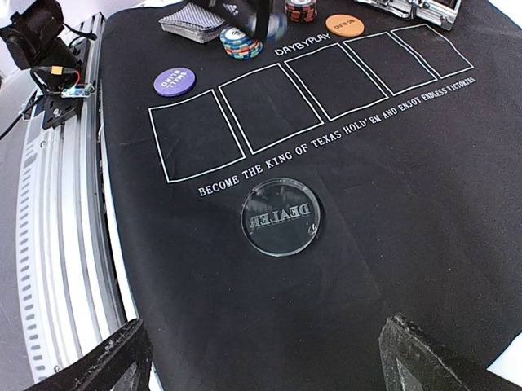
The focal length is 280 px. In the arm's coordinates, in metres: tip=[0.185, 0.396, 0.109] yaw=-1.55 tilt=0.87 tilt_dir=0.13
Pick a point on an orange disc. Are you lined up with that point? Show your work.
Orange disc: pixel (341, 24)
Where the gripper would land if lowered vertically: (283, 323)
Error right in the image ≈ 0.093 m
Error up in the image ≈ 0.322 m
Image right, in the arm's axes = (cos(yaw), sin(yaw)) = (cos(-1.55), sin(-1.55)) = (0.021, -1.000)
Image up, in the arm's axes = (-sin(yaw), cos(yaw)) = (1.000, 0.021)
Move = error right × image right + error up × image up = 0.093 × (0.021, -1.000) + 0.322 × (1.000, 0.021) = (0.324, -0.086) m
Goal = tip + move = (0.185, 0.396) + (0.324, -0.086) = (0.509, 0.310) m
Distance to move = √(0.324² + (-0.086)²) = 0.335 m
Lined up (within 0.02 m)? 0.335 ≥ 0.02, so no
